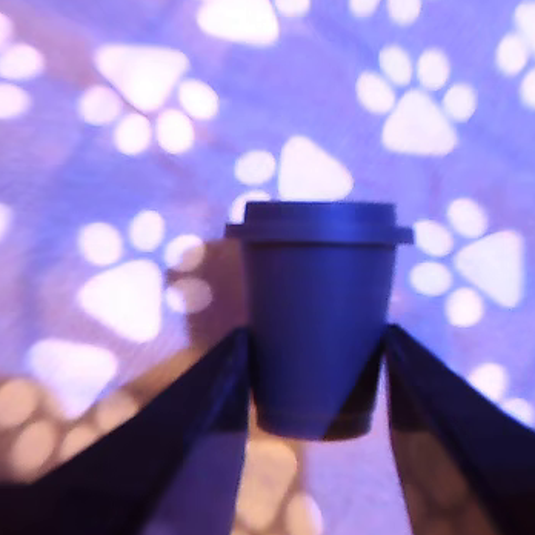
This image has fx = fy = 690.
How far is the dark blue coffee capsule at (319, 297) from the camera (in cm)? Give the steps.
True size ≈ 4.1 cm
Opposite edges: (319, 202), (319, 438)
Apparent size = 438 - 202 = 236 px
Depth = focal length · true size / apparent size = 690 · 4.1 / 236 = 12.0 cm
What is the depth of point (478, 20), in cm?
19.1
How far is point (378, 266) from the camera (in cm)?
12.1
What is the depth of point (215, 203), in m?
0.17
